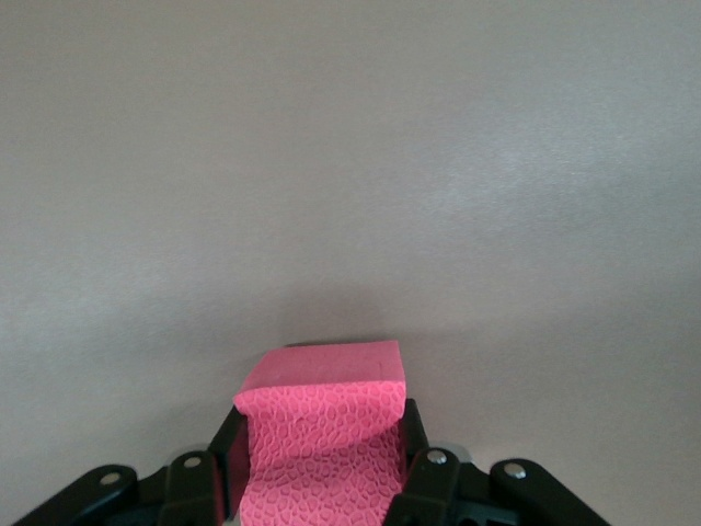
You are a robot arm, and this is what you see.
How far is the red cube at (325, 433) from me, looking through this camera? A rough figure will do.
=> About 5 in
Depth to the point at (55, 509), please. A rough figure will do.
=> About 4 in
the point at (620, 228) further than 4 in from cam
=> Yes
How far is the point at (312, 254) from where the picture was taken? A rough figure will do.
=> About 8 in
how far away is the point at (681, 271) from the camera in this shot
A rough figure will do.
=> About 8 in
